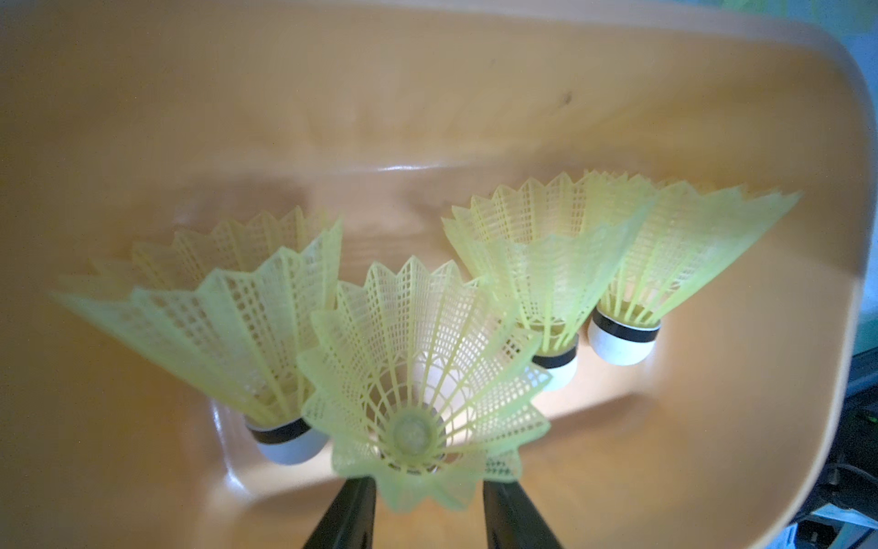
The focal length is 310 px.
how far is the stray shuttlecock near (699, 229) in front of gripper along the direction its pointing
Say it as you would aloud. five centimetres
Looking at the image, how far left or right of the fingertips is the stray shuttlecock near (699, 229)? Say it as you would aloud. right: ten centimetres
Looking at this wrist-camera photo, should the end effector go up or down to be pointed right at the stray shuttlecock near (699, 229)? up
